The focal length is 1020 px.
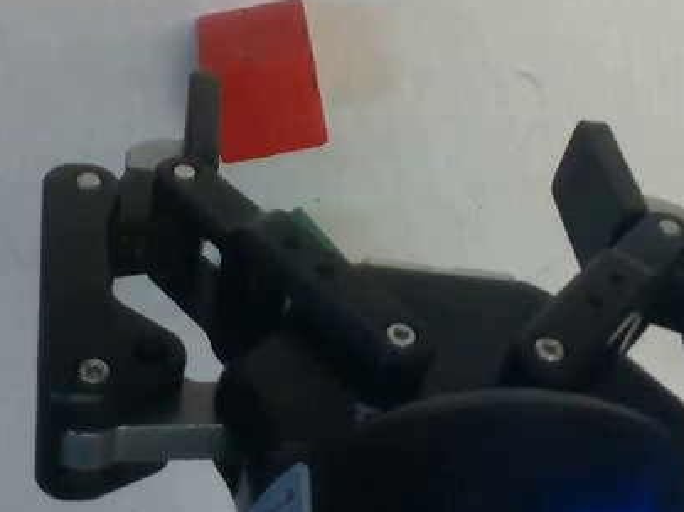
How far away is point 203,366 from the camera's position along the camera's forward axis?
0.608 metres

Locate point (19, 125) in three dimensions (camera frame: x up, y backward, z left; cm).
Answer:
(6.4, -49.0, 15.7)

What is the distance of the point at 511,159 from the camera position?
541mm

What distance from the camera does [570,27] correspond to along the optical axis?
495mm

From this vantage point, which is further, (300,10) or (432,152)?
(432,152)

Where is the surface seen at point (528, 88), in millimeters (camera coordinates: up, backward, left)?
(82, -514, -91)

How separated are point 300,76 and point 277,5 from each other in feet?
0.151

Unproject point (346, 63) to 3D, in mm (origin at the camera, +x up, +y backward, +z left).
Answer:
(92, -491, -2)

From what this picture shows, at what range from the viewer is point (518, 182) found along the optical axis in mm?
552

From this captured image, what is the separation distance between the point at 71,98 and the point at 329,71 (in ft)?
0.407

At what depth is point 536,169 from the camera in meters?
0.547

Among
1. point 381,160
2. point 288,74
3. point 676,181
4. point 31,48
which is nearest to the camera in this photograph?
point 288,74

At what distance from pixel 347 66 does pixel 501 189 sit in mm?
116

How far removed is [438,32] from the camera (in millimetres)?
487

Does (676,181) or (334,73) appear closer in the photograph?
(334,73)

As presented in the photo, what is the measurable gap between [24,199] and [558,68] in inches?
10.82

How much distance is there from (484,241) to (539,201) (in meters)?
0.038

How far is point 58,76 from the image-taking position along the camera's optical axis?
47.5cm

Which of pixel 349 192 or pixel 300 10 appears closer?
pixel 300 10

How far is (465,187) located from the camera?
1.803 ft

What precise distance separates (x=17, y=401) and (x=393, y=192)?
0.265 m

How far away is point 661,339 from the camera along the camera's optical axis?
64.9 centimetres

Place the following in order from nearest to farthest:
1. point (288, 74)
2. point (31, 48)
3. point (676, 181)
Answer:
point (288, 74) < point (31, 48) < point (676, 181)
